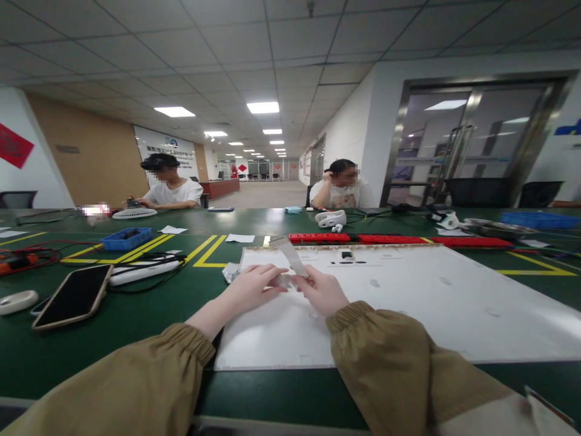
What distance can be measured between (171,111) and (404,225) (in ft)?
17.256

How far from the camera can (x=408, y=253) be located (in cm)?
60.5

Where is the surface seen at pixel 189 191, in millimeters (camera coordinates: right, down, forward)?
(-847, -296, 1535)

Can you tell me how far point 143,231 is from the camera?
0.694 m

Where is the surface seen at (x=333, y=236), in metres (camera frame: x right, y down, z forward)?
(0.141, 0.082, 0.669)

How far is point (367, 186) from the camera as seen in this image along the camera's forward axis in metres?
1.478

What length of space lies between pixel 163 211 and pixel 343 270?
49.14 inches

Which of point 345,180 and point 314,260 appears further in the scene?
point 345,180

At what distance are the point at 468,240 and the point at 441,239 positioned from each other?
0.261 ft

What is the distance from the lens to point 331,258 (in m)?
0.570

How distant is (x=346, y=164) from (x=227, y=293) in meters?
1.296

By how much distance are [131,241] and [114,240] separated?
4.9 centimetres

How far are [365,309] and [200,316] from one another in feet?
0.796

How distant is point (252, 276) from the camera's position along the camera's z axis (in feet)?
1.131

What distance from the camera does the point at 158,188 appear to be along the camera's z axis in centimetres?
160.6

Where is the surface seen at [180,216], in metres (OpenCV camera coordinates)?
(-0.874, -0.015, 1.450)

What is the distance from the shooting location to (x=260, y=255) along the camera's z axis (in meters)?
0.550

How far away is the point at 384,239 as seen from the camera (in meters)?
0.673

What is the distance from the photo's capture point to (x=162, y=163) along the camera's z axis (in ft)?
4.506
